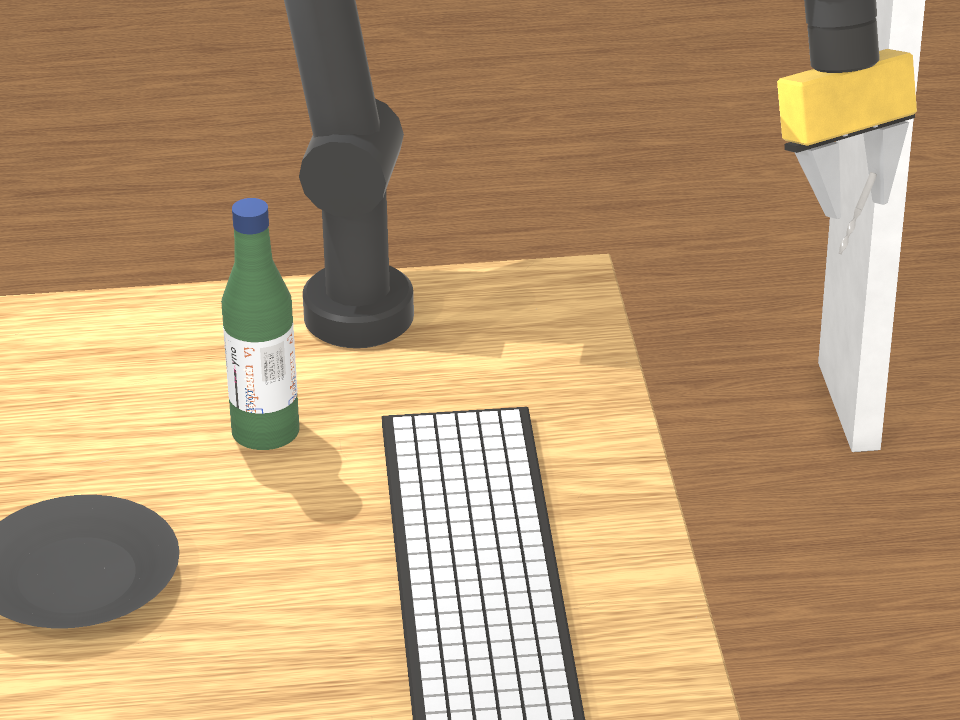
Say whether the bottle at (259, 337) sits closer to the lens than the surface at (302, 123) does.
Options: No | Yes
Yes
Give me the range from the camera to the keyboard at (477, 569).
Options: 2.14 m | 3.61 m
2.14 m
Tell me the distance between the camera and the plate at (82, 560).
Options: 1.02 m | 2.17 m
2.17 m
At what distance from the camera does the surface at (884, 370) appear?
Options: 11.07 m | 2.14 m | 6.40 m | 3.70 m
3.70 m
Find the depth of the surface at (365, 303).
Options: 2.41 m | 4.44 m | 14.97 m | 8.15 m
2.41 m
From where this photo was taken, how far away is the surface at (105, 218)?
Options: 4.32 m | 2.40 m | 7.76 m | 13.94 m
4.32 m
